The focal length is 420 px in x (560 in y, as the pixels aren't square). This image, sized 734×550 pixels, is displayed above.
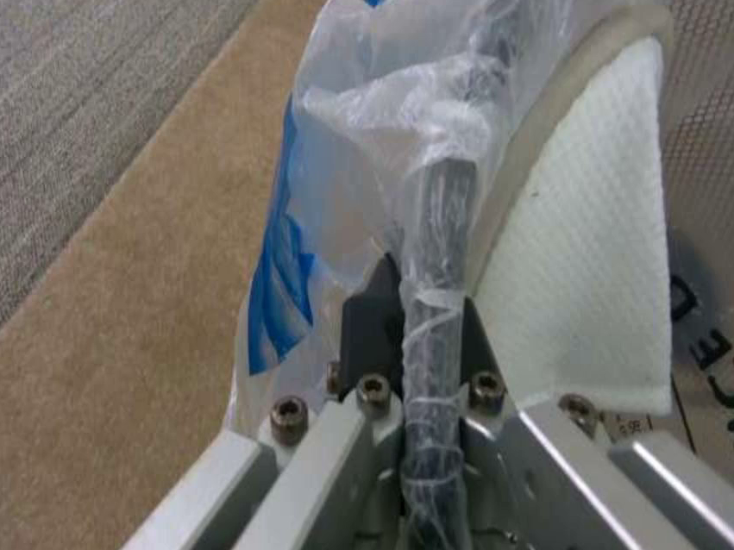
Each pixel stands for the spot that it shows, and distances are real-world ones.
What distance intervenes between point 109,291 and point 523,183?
0.42 m

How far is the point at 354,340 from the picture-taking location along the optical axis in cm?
11.1

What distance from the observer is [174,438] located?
0.37 meters

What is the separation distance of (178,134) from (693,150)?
532 mm

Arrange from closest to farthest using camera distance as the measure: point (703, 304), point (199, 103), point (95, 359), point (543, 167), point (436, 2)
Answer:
point (436, 2) < point (543, 167) < point (703, 304) < point (95, 359) < point (199, 103)

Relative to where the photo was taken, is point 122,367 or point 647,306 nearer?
point 647,306

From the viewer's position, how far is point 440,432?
0.303 ft

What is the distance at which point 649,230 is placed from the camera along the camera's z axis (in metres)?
0.15

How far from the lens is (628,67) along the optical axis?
0.13 metres

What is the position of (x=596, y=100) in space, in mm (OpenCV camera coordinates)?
(73, -42, 136)

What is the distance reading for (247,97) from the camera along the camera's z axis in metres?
0.60

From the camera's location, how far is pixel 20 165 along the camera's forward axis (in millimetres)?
469

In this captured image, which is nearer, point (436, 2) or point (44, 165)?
point (436, 2)

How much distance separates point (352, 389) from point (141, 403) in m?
0.35

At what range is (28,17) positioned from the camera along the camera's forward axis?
0.58m

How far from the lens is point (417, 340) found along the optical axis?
0.10m

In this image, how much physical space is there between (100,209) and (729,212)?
0.54 m

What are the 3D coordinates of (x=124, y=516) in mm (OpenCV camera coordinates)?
(-199, 149, 338)

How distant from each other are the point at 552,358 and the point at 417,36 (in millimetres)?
103

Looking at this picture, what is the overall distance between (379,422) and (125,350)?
0.39 meters

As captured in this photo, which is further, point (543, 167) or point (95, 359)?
point (95, 359)

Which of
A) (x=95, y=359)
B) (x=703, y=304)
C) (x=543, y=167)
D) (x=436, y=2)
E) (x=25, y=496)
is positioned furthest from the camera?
(x=95, y=359)

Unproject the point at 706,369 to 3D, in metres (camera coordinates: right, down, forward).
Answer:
(0.167, 0.035, 0.207)
